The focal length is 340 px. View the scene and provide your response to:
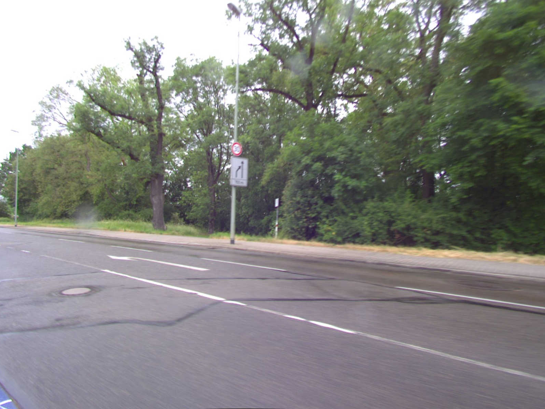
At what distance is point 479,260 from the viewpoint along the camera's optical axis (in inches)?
405

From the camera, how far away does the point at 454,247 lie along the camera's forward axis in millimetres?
13954

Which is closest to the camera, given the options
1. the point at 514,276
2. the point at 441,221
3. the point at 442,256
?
the point at 514,276

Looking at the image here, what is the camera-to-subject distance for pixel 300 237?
17.6m

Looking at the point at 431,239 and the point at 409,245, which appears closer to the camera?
the point at 431,239

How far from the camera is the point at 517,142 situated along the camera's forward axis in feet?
36.6

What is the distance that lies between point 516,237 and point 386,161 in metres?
5.47

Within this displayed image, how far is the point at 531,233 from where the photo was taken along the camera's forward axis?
1349cm

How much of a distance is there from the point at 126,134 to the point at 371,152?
19746 millimetres

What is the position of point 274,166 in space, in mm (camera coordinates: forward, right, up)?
(28286, 132, 3025)

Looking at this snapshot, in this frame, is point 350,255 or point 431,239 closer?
point 350,255

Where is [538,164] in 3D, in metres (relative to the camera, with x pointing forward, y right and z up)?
(11.50, 8.43, 1.24)

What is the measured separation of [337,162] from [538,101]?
7.41 meters

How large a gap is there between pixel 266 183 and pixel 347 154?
47.0 feet

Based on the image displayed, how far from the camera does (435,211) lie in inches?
537

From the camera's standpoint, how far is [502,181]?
13826 mm

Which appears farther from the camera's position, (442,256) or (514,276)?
(442,256)

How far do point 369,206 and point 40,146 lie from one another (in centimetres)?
3892

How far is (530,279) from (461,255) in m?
3.06

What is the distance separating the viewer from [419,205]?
578 inches

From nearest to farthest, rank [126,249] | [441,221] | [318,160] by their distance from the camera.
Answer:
[126,249] < [441,221] < [318,160]

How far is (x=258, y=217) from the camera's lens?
39094 millimetres

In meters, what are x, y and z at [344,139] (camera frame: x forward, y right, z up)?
(15.78, 3.27, 2.86)
